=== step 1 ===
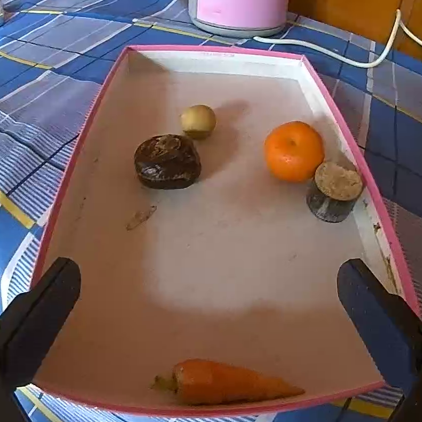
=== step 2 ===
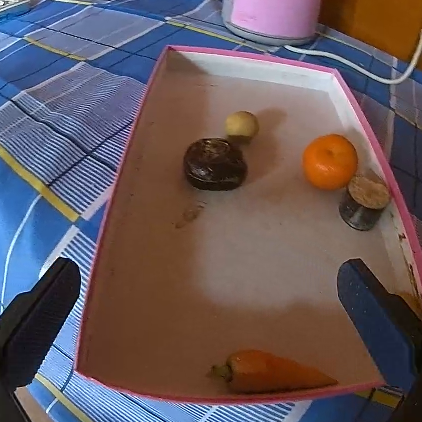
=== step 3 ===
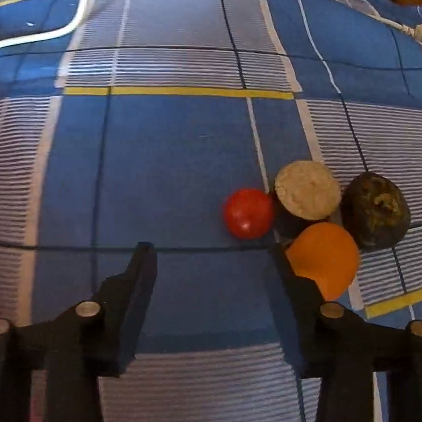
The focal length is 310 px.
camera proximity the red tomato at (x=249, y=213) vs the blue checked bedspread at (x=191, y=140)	The red tomato.
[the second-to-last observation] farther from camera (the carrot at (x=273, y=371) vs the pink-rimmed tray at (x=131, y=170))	The pink-rimmed tray.
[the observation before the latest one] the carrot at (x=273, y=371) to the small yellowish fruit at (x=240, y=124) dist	17.5 centimeters.
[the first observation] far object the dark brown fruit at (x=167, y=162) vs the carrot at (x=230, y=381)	The dark brown fruit.
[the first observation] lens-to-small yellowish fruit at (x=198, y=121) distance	22.8 centimeters.
